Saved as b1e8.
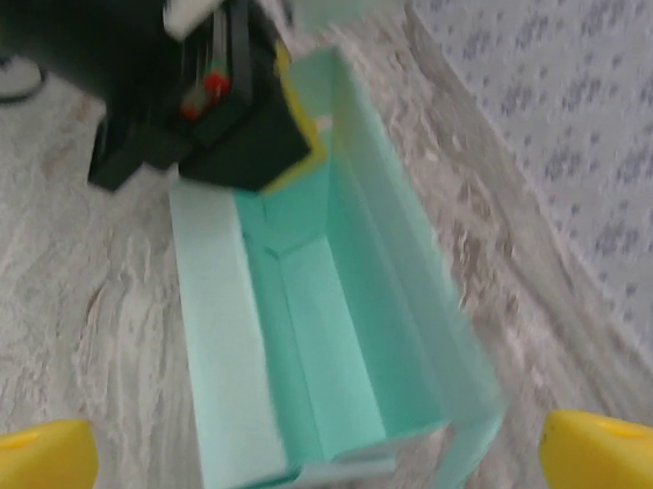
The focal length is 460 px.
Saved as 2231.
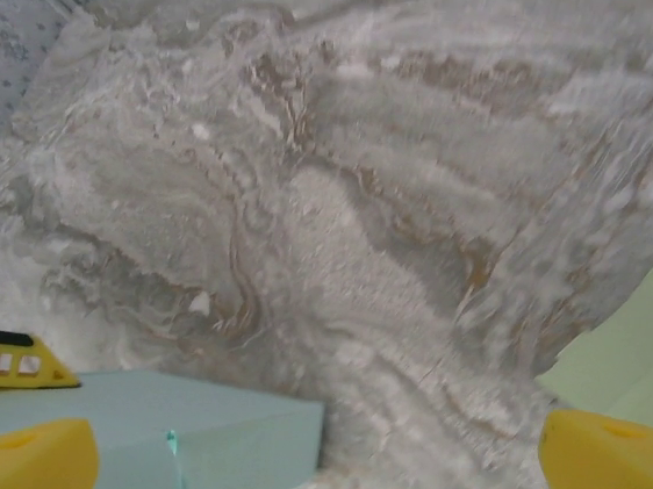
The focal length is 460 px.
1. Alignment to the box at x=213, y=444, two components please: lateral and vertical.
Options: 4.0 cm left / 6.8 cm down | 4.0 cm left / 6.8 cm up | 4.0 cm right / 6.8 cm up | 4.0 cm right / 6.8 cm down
4.0 cm left / 6.8 cm down
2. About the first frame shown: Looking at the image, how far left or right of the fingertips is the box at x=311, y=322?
0.1 cm left.
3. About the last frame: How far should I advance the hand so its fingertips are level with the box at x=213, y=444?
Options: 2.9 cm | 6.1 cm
6.1 cm
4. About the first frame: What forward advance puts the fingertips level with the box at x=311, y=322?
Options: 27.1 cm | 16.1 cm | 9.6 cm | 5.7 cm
16.1 cm
